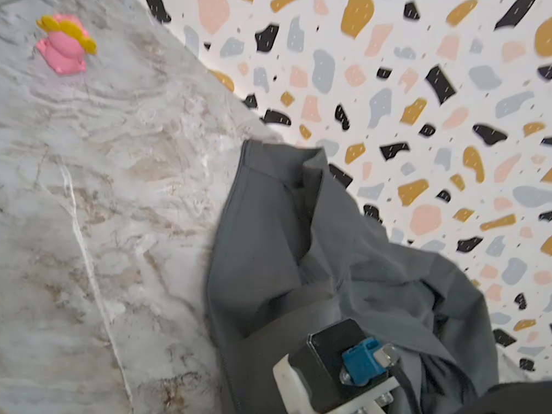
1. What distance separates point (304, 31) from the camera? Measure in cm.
60.0 cm from the camera.
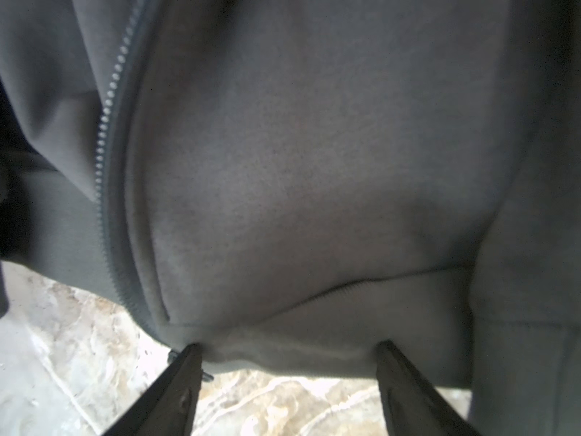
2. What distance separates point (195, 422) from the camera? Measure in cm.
13.5 cm from the camera.
